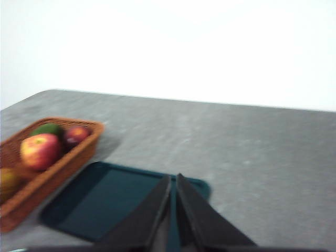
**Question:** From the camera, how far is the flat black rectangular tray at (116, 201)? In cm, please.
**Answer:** roughly 42.2 centimetres

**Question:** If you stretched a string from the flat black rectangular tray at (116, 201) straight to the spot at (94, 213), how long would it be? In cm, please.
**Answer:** roughly 3.9 centimetres

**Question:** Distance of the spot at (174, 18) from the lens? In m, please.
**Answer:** roughly 0.680 metres

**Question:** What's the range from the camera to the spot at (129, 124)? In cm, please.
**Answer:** roughly 67.3 centimetres

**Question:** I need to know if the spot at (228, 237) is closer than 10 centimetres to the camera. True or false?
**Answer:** true

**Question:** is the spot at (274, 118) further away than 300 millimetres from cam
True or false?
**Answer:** true

